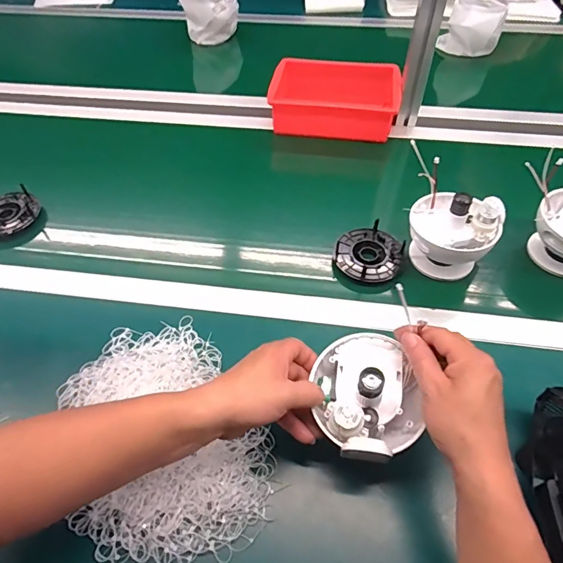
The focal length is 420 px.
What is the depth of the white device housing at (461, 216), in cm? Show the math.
Endpoints: (415, 142), (415, 268)
Physical size ≈ 17.9 cm
Size in the image = 268 - 142 = 126 px
Depth = focal length * physical size / size in the image = 420 * 17.9 / 126 = 59.7 cm
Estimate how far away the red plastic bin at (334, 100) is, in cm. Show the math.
Endpoints: (267, 95), (400, 104)
Physical size ≈ 26.9 cm
Size in the image = sqrt((400 - 267)^2 + (104 - 95)^2) = 133 px
Depth = focal length * physical size / size in the image = 420 * 26.9 / 133 = 84.9 cm
